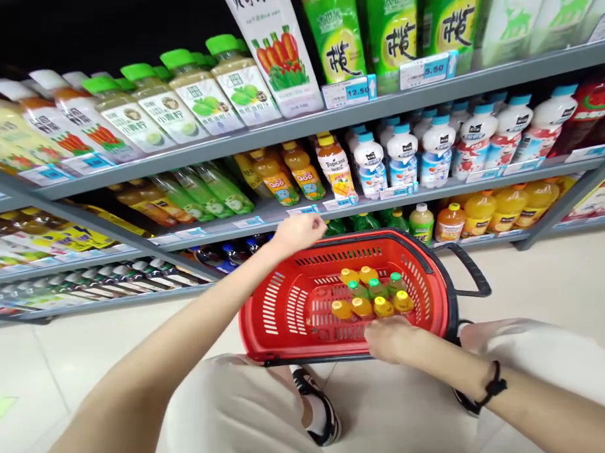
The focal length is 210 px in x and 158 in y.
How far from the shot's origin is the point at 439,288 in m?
0.416

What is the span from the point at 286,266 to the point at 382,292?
31.9 cm

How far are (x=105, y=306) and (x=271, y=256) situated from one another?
1.293m

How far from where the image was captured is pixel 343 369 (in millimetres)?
671

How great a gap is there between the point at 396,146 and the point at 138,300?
1329 mm

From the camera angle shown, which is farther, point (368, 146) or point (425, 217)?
point (425, 217)

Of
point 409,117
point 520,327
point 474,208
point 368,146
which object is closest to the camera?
point 520,327

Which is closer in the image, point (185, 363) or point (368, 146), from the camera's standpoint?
point (185, 363)

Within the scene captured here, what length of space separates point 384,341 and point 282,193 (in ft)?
1.526

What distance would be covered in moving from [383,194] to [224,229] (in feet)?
1.498

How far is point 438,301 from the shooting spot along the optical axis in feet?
1.310

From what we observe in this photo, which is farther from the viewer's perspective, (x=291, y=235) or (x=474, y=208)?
(x=474, y=208)

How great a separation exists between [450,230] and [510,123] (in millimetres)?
426

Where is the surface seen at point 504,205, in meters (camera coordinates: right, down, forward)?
(0.618, -0.086, 0.559)

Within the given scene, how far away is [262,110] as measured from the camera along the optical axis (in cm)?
33.9

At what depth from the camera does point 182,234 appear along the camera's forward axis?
2.047 ft

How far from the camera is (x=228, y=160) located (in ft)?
2.336

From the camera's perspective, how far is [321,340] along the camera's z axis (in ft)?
2.311

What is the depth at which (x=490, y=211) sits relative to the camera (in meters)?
0.584

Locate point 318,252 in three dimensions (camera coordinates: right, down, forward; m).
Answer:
(0.053, 0.108, 0.661)

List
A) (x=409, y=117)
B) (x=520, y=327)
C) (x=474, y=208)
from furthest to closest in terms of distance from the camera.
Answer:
(x=474, y=208) → (x=409, y=117) → (x=520, y=327)

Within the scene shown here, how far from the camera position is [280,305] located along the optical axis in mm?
671

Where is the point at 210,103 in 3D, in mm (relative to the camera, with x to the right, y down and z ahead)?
(-133, -241, 337)
